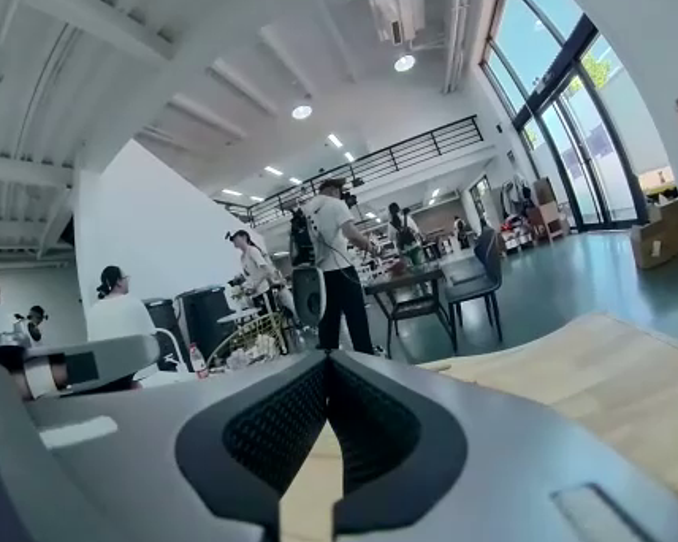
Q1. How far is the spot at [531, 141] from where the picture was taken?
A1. I'd estimate 3.71 meters.

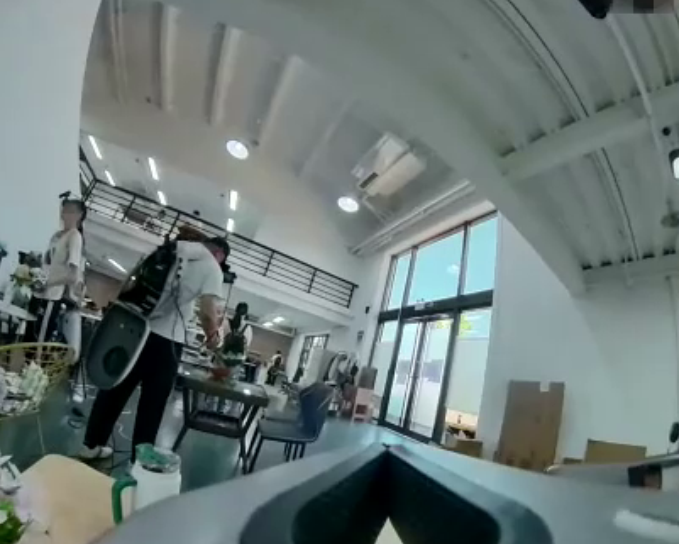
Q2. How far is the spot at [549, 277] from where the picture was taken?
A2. I'd estimate 2.62 meters.

